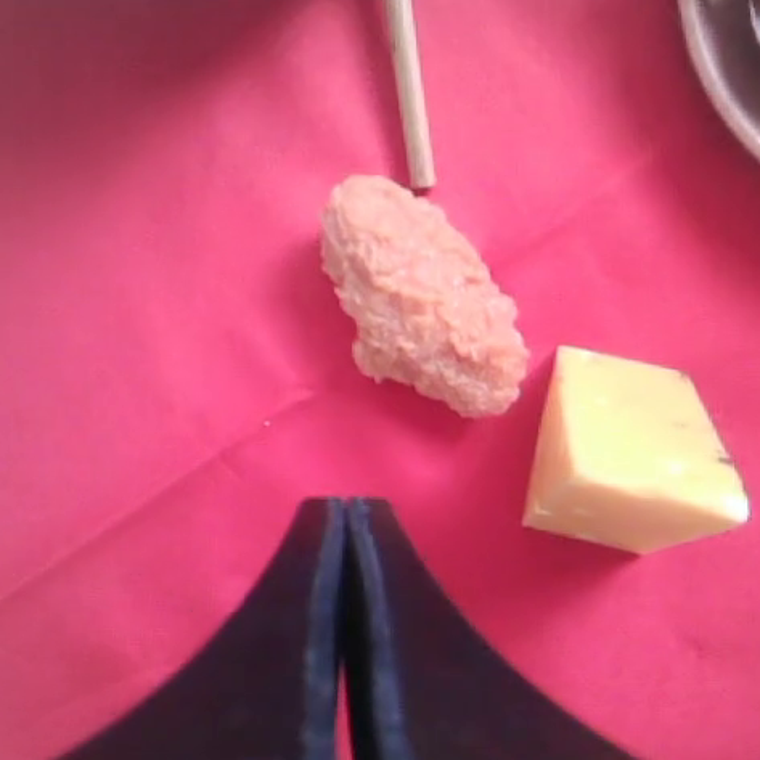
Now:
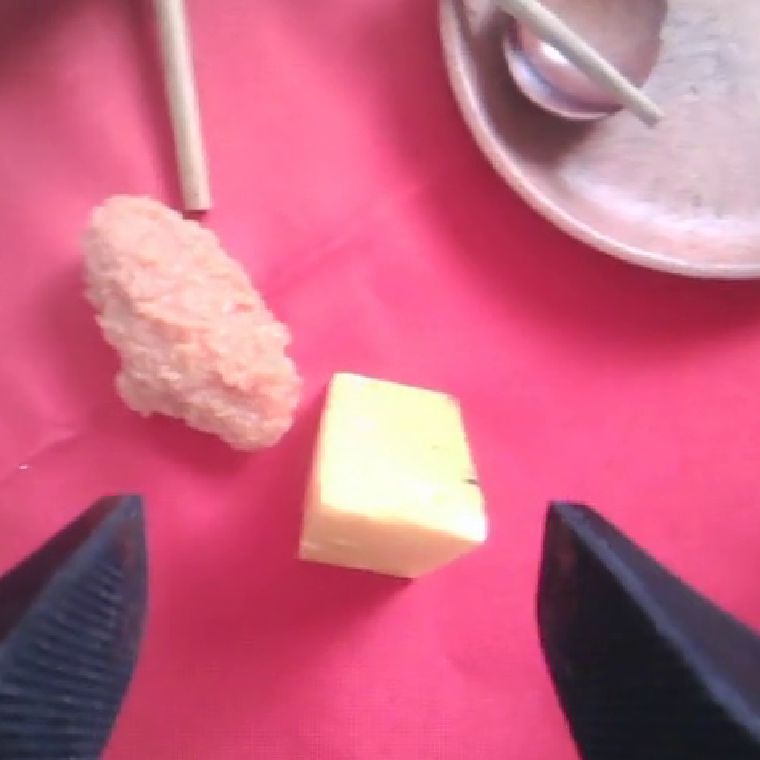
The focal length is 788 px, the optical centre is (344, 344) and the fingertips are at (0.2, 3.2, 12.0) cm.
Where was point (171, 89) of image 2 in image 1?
[398, 71]
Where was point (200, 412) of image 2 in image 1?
[432, 380]
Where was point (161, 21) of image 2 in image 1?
[389, 8]
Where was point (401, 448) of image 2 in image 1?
[645, 424]
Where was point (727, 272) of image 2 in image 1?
out of view
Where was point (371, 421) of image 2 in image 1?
[611, 397]
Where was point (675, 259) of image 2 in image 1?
out of view
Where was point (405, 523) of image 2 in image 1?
[663, 499]
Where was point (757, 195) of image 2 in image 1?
out of view
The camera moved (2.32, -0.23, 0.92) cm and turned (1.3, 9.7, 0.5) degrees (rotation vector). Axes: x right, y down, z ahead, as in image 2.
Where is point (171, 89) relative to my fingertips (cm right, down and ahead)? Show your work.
Same point in image 1: (398, 71)
Lens distortion: small
Corrected for the turn = (398, 71) rotated by (-1.3, -9.7, -0.5) degrees = (262, 90)
Disparity in x = 262 - 171 = 91 px
Pixels from centre = 262 - 344 = -82 px
Depth = (focal length * move right - pixels from centre * move ahead) / disparity = (788 * 2.32 - (-82) * 0.92) / 91 = (1828.16 - (-75.44)) / 91 = 1903.6 / 91 = 20.9 cm
Right of the camera = (x - centre x) * depth / focal length = (171 - 344) * 20.9 / 788 = -4.6 cm
Down from the camera = (y - centre y) * depth / focal length = (89 - 344) * 20.9 / 788 = -6.8 cm
From the fingertips = (right, down, depth) - fingertips = (-4.6, -6.8, 20.9) - (0.2, 3.2, 12.0) = (-4.8, -10.0, 8.9) cm
Between the fingers? no
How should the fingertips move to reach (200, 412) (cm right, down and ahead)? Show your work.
Same point in image 1: (432, 380)
Lens distortion: small
Corrected for the turn = (432, 380) rotated by (-1.3, -9.7, -0.5) degrees = (299, 398)
Disparity in x = 299 - 200 = 99 px
Pixels from centre = 299 - 344 = -45 px
Depth = (focal length * move right - pixels from centre * move ahead) / disparity = (788 * 2.32 - (-45) * 0.92) / 99 = (1828.16 - (-41.4)) / 99 = 1869.56 / 99 = 18.9 cm
Right of the camera = (x - centre x) * depth / focal length = (200 - 344) * 18.9 / 788 = -3.5 cm
Down from the camera = (y - centre y) * depth / focal length = (412 - 344) * 18.9 / 788 = 1.6 cm
From the fingertips = (right, down, depth) - fingertips = (-3.5, 1.6, 18.9) - (0.2, 3.2, 12.0) = (-3.7, -1.6, 6.9) cm
Between the fingers? no
